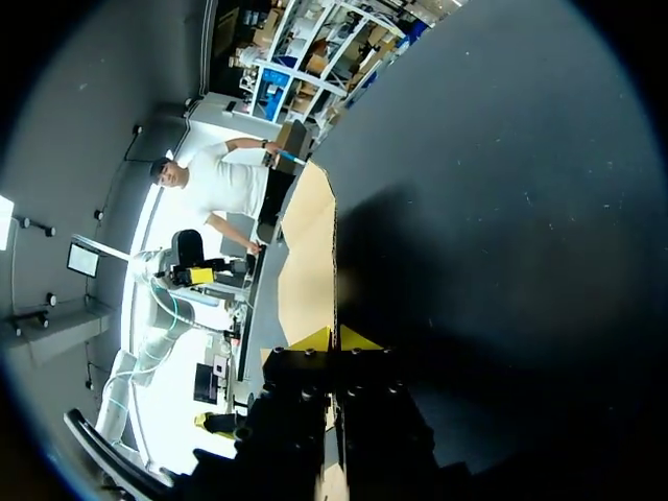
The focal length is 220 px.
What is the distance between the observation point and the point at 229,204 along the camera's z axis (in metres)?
1.288

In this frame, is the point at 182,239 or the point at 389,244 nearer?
the point at 389,244

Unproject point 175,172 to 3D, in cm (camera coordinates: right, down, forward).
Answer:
(-101.3, -49.2, 105.3)

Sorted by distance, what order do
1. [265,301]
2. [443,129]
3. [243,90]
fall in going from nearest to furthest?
[443,129] → [265,301] → [243,90]

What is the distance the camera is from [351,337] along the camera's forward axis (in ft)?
0.338

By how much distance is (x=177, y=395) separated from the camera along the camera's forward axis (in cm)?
219.0

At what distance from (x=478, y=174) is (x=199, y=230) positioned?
3.462 meters

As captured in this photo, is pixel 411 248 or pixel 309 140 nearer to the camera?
pixel 411 248

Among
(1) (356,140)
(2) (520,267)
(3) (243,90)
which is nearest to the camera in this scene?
(2) (520,267)

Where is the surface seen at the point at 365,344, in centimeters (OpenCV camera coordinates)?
(1.4, 4.4, 9.5)

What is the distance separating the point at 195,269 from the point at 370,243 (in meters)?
0.273

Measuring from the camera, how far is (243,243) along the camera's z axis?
1394 millimetres

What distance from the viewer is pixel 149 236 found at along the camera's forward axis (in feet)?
7.891

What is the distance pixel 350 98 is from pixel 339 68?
60.9 cm

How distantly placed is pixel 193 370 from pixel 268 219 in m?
2.814

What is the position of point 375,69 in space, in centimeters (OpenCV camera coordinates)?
(39.8, -185.4, 165.8)

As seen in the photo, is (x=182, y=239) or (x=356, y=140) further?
(x=182, y=239)

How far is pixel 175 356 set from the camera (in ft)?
7.767

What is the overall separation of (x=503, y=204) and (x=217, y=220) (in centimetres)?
151.7

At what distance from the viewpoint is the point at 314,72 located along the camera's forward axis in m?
2.043

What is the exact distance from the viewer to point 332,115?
2.445 metres

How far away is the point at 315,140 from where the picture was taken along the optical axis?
296.5 cm

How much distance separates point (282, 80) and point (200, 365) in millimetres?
4125
